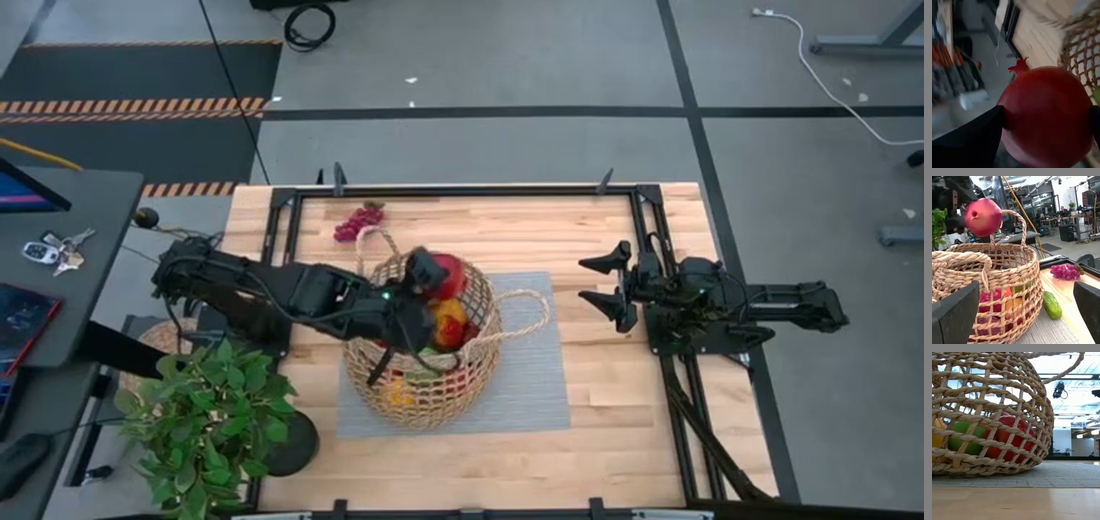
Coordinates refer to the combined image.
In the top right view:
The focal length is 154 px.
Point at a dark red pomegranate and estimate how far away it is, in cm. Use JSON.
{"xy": [1045, 116], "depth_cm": 9.3}
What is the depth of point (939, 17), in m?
2.554
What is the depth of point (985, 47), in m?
3.566
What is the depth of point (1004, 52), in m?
2.868
